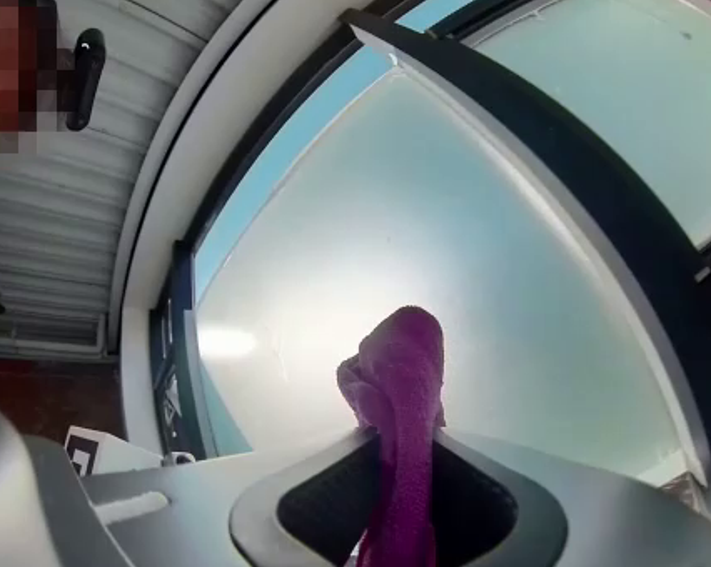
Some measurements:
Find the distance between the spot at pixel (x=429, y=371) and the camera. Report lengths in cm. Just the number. 9.8
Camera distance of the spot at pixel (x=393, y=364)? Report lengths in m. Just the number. 0.100
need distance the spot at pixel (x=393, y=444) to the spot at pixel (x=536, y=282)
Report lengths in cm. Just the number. 35.4
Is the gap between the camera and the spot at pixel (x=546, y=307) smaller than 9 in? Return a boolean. False
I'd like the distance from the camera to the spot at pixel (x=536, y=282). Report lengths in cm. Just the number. 32.0
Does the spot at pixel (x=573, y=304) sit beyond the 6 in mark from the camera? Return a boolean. True
